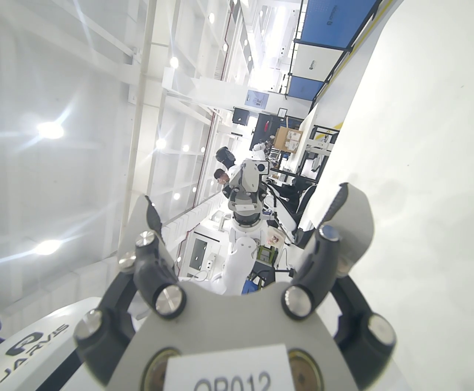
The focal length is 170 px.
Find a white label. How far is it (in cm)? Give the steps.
Position in the image: (254, 368)
Edge pixels: (167, 367), (289, 367)
Apparent size = 289 - 167 = 122 px
True size ~ 3.6 cm
Distance = focal length * true size / apparent size = 170 * 3.6 / 122 = 5.0 cm
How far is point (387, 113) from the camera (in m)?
0.296
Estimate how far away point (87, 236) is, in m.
3.230
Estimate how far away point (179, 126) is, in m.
4.228
